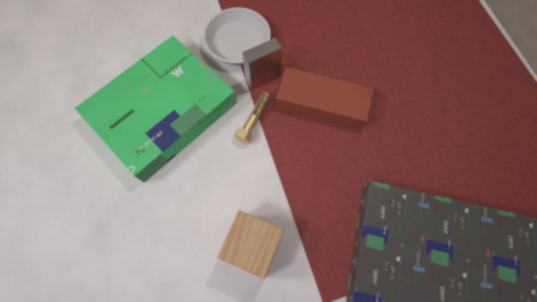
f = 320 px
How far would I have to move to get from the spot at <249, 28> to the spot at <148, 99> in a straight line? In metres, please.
about 0.174 metres
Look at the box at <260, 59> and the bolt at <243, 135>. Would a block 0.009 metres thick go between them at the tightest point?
yes
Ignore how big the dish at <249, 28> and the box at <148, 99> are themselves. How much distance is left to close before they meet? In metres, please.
about 0.019 metres
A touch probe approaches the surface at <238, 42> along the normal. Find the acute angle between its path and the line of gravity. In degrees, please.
about 0°
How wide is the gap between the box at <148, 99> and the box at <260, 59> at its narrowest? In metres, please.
about 0.026 metres
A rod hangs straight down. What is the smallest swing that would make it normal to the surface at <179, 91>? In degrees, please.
about 0°
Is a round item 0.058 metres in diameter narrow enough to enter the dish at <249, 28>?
yes
